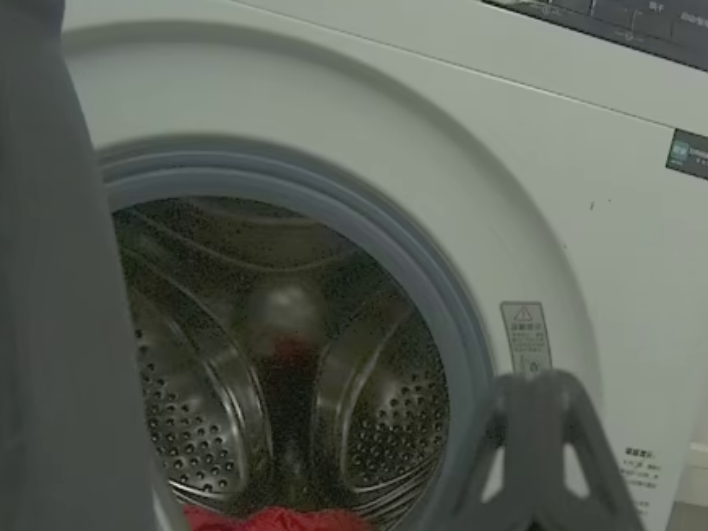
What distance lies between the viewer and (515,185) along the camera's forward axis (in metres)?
0.45

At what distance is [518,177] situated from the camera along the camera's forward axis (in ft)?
1.46

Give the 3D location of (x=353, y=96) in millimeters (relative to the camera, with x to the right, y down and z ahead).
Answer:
(1, -94, 453)

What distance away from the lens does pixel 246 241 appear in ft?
2.51

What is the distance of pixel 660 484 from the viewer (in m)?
0.48

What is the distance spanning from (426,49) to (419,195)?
0.273 ft

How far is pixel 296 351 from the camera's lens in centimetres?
79.9

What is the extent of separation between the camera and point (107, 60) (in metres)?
0.45

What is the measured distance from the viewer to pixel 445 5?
433 mm

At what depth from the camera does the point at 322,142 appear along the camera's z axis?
0.46 meters

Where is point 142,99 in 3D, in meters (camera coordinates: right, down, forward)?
(-0.110, -0.088, 0.456)

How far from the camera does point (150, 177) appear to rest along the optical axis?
1.515 ft

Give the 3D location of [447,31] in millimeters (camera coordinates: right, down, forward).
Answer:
(52, -128, 435)
